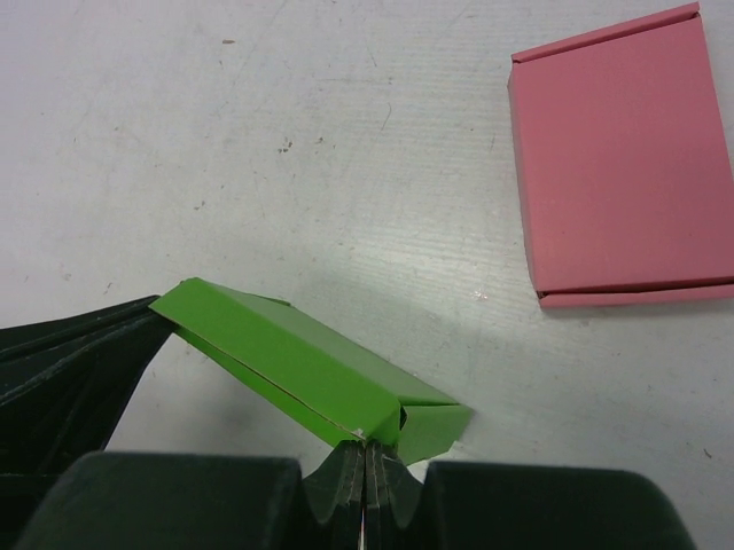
- farther one between the spot at pixel (212,329) and the spot at pixel (380,154): the spot at pixel (380,154)
- closer one (the spot at pixel (689,305), the spot at pixel (189,513)): the spot at pixel (189,513)
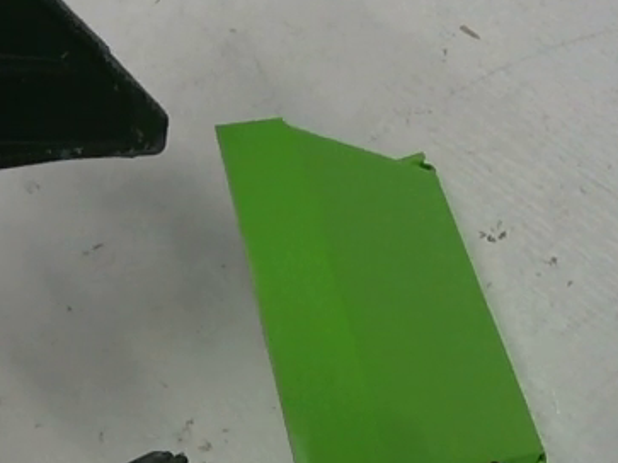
- farther one between the spot at pixel (511,298) and the spot at pixel (152,55): the spot at pixel (152,55)
- closer one (the spot at pixel (295,336), the spot at pixel (295,157)): the spot at pixel (295,336)
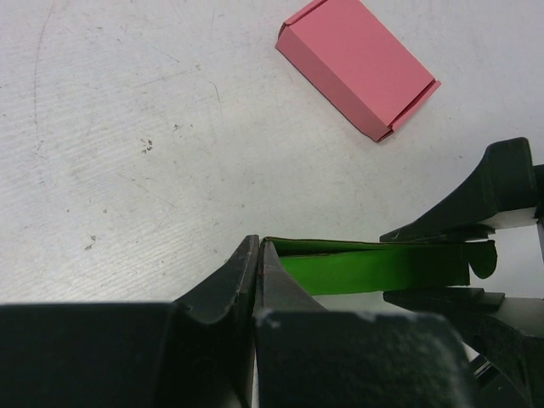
- farther one between the spot at pixel (48,101) and the spot at pixel (500,368): the spot at pixel (48,101)
- closer one (the spot at pixel (116,240), the spot at pixel (391,150)): the spot at pixel (116,240)
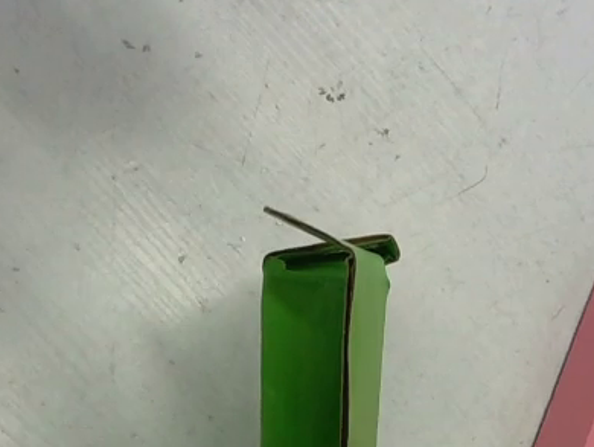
- farther one between the spot at pixel (361,102) and the spot at pixel (52,226): the spot at pixel (361,102)
- closer one (the spot at pixel (113,192), the spot at pixel (296,29)): the spot at pixel (113,192)
